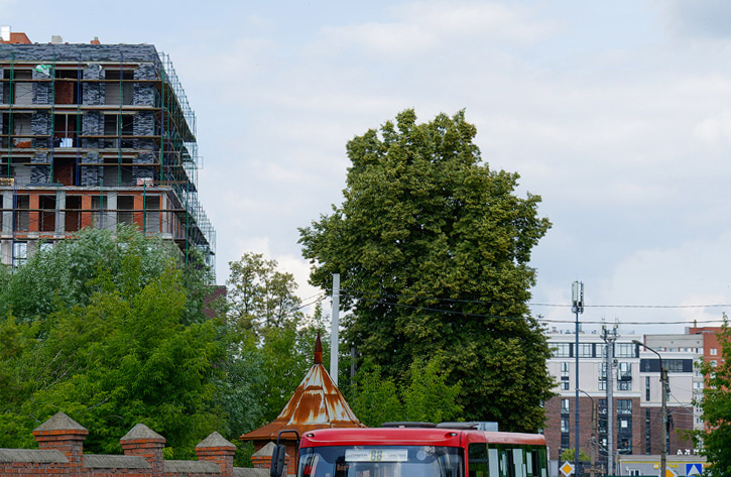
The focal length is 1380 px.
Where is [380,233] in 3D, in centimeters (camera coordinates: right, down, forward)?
(55, -18, 5051)

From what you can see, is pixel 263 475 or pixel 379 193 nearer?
pixel 263 475

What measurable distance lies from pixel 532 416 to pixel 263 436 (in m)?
20.8

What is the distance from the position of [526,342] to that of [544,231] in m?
4.67

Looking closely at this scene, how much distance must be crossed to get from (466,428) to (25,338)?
15.9 m

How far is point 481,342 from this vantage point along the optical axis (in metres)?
49.3

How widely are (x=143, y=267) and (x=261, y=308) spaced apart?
27.2 metres

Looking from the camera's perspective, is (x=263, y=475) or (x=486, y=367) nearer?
(x=263, y=475)

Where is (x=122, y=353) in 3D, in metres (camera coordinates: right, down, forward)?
(-5.38, 2.54, 30.36)

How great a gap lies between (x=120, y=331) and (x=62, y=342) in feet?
5.91

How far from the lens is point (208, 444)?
26.5 meters

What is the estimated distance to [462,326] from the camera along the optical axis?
4970 cm

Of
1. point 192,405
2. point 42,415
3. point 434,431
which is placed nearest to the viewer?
point 434,431

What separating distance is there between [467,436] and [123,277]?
25374 mm

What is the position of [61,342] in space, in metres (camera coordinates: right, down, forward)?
(-7.01, 2.39, 31.60)

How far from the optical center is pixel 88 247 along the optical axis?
49989 millimetres

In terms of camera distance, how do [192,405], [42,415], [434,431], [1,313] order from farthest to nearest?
[1,313] > [192,405] > [42,415] > [434,431]

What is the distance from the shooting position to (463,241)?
50.6 metres

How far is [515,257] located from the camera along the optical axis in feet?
172

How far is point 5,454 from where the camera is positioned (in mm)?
18619

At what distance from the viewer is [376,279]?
5057 cm

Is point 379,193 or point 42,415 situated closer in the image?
point 42,415

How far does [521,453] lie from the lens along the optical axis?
821 inches
